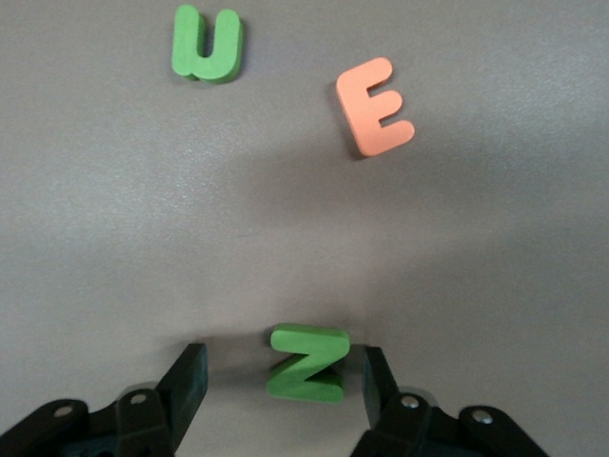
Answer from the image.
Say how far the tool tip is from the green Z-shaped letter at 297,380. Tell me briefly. The distance from the fingertips to the green Z-shaped letter at 297,380 is 14 mm.
